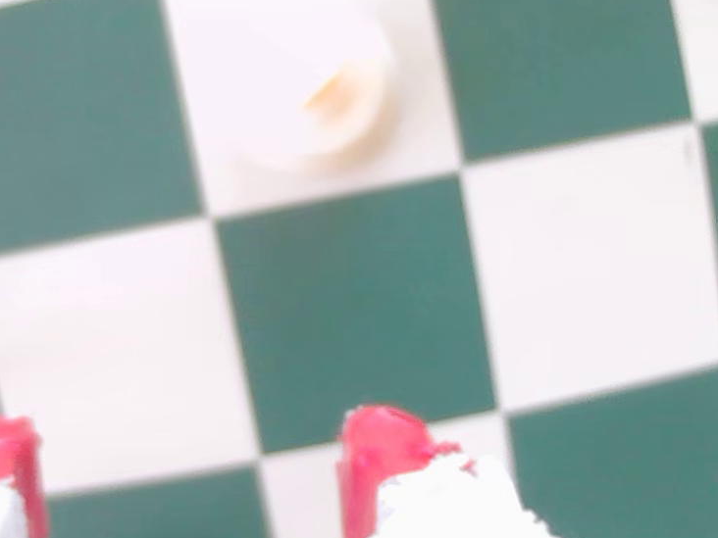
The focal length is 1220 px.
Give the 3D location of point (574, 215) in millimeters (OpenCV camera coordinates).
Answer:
(32, -8, 175)

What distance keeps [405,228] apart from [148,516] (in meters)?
0.06

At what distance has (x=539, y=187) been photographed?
6.85 inches

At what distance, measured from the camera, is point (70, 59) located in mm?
169

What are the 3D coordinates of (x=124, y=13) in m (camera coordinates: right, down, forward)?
(-0.033, -0.037, 0.168)

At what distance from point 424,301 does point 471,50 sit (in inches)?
1.45

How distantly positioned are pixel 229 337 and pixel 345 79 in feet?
0.23

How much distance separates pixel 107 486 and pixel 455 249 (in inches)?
2.48

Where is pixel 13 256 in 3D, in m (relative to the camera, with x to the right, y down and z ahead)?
(-0.050, -0.002, 0.173)

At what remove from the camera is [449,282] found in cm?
17.6

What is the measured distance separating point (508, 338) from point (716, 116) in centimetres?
4.6

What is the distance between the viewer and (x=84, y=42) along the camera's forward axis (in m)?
0.17

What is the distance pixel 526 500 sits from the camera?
18.1 centimetres

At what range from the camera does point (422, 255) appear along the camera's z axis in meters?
0.17

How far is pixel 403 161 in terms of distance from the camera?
0.17 m

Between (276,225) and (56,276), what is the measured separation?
3.3cm

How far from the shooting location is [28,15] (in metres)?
0.17

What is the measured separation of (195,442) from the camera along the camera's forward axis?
17.8 centimetres
